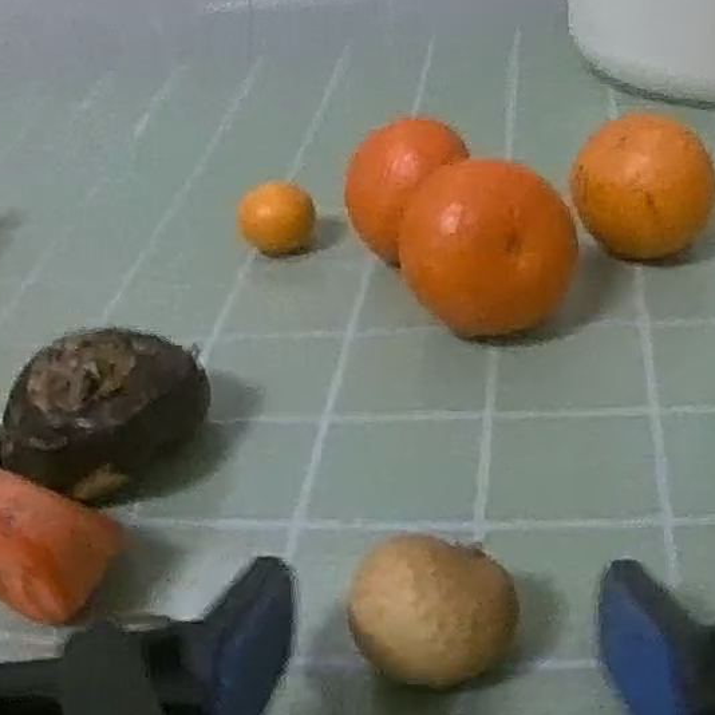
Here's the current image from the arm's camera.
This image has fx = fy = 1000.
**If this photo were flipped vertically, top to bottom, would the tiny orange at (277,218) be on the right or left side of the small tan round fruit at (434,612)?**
left

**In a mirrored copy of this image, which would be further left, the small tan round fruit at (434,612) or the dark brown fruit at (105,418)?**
the small tan round fruit

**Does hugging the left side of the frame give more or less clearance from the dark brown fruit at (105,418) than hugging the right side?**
less

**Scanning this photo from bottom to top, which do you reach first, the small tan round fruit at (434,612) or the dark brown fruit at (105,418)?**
the small tan round fruit

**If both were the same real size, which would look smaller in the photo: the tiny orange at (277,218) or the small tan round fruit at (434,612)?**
the tiny orange

